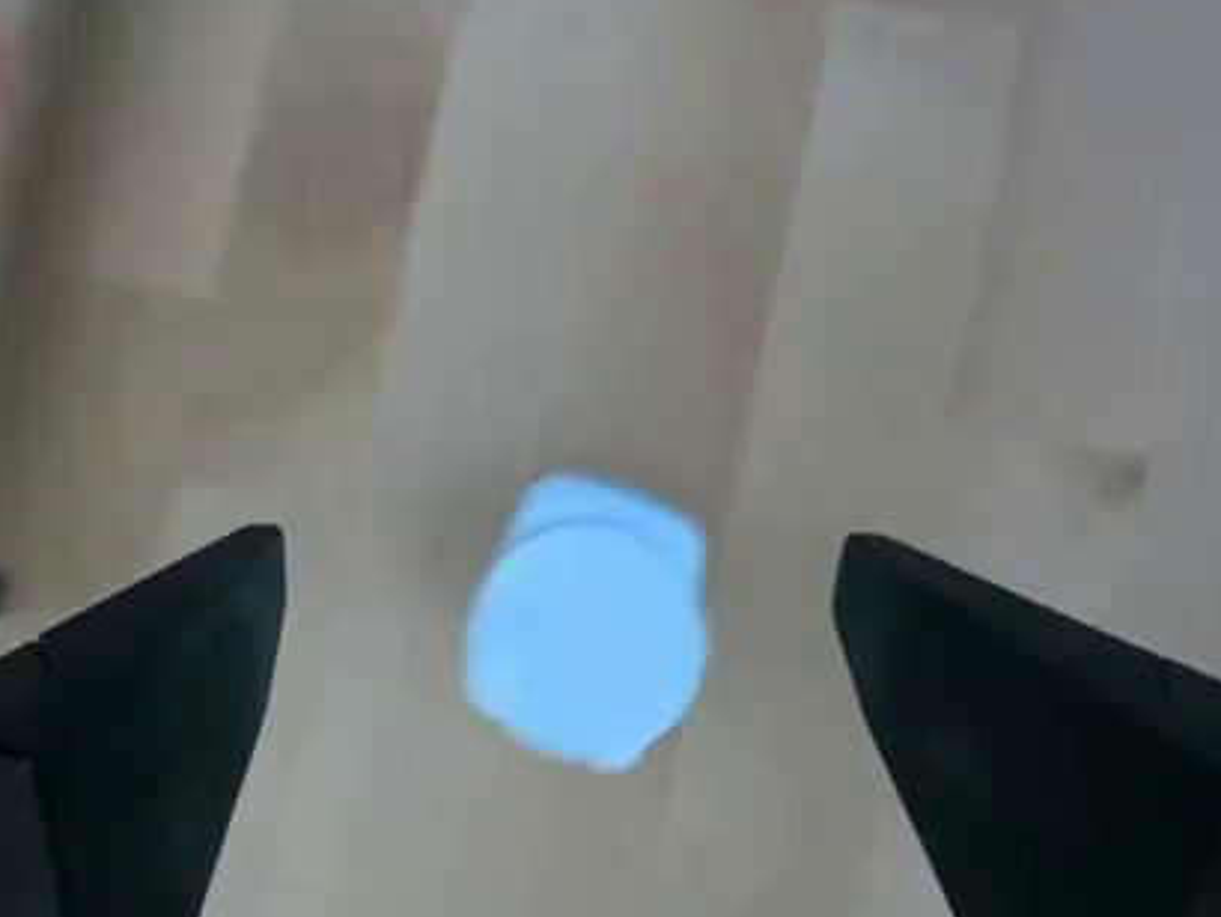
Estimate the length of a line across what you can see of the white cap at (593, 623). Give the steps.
Real size ≈ 3.8 cm
Edges: (483, 579), (701, 667)
Size in pixels = √((701 − 483)² + (667 − 579)²) = 235 px
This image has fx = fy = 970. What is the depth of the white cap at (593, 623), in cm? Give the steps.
Distance = focal length × real size ÷ size in pixels = 970 × 3.8 ÷ 235 = 15.7 cm
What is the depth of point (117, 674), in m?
0.07
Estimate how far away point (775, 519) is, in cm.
23.8
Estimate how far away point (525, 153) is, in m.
0.25
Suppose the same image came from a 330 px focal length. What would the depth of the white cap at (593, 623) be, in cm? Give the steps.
Distance = focal length × real size ÷ size in pixels = 330 × 3.8 ÷ 235 = 5.3 cm
